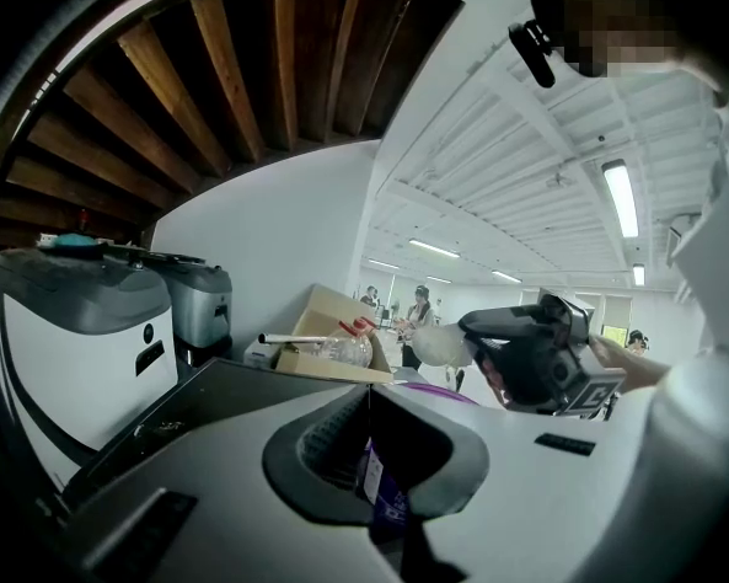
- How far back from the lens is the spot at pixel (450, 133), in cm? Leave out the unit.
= 124.8
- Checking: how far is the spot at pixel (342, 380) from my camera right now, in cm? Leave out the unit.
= 56.2
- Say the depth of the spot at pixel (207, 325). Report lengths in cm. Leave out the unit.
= 81.0
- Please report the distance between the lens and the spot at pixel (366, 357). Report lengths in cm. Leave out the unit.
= 87.8
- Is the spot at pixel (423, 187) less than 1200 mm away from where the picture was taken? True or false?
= false
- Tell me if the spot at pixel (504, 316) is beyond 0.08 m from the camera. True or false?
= true
